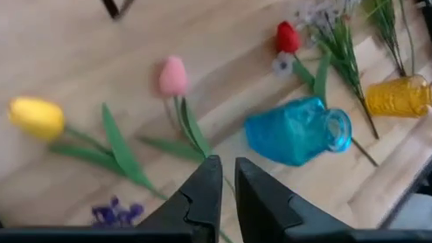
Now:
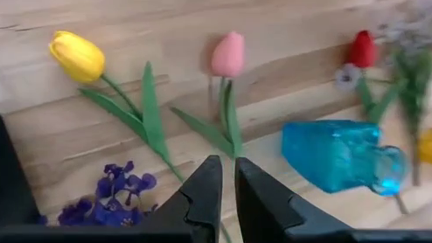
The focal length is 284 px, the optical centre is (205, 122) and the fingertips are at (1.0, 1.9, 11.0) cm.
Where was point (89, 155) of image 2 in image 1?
[75, 204]
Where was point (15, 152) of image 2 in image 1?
[2, 224]
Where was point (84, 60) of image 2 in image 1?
[44, 119]
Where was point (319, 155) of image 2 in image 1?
[280, 137]
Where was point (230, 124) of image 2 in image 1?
[195, 136]
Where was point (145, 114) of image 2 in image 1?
[116, 151]
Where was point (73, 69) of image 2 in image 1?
[37, 130]
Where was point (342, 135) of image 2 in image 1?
[291, 113]
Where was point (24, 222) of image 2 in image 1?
out of view
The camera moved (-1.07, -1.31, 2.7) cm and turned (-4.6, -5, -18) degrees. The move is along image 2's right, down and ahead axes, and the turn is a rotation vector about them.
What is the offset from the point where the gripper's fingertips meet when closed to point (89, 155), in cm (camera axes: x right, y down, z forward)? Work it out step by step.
In image 1: (75, 204)
Lens distortion: small
With the camera's turn undone = (75, 204) rotated by (4.6, 5, 18) degrees = (91, 140)
Shift in y = 140 − 155 = -15 px
Pixels from centre = 140 − 122 = 18 px
Depth = (focal length × move down − pixels from centre × move ahead) / shift = (284 × (-1.31) − 18 × 2.7) / (-15) = (-372.04 − 48.6) / (-15) = -420.64 / (-15) = 28.0 cm
Right of the camera = (x − centre x) × depth / focal length = (89 − 205) × 28.0 / 284 = -11.4 cm
Down from the camera = (y − centre y) × depth / focal length = (155 − 122) × 28.0 / 284 = 3.3 cm
Offset = (right, down, depth) − fingertips = (-11.4, 3.3, 28.0) − (1.0, 1.9, 11.0) = (-12.4, 1.4, 17.0) cm
Between the fingers? no
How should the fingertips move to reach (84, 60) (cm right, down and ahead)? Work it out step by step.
In image 1: (44, 119)
Lens distortion: small
With the camera's turn undone = (44, 119) rotated by (4.6, 5, 18) degrees = (85, 53)
Shift in y = 53 − 60 = -7 px, too small to triangulate
Depth ≈ 23.2 cm
Right of the camera = (x − centre x) × depth / focal length = (84 − 205) × 23.2 / 284 = -9.9 cm
Down from the camera = (y − centre y) × depth / focal length = (60 − 122) × 23.2 / 284 = -5.1 cm
Offset = (right, down, depth) − fingertips = (-9.9, -5.1, 23.2) − (1.0, 1.9, 11.0) = (-10.9, -7.0, 12.2) cm
Between the fingers? no
